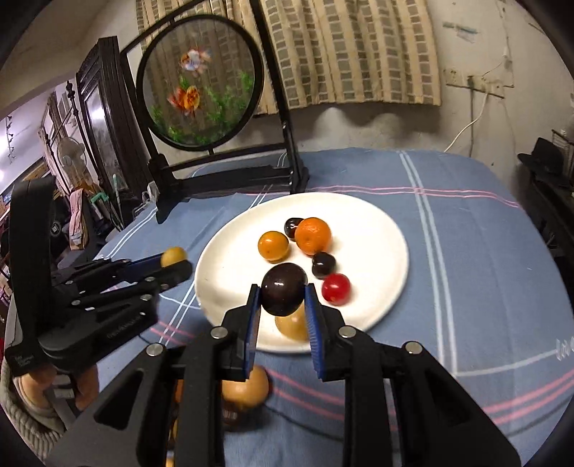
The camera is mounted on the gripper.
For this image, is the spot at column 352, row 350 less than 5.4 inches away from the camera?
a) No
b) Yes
b)
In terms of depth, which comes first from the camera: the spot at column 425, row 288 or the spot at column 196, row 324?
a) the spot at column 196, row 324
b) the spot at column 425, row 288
b)
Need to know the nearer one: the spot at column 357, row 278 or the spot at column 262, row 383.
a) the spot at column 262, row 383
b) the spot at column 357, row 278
a)
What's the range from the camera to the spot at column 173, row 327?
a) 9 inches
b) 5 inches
a)
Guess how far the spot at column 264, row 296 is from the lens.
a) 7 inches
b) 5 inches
b)
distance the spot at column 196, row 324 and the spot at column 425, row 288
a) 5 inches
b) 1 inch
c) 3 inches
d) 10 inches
d)
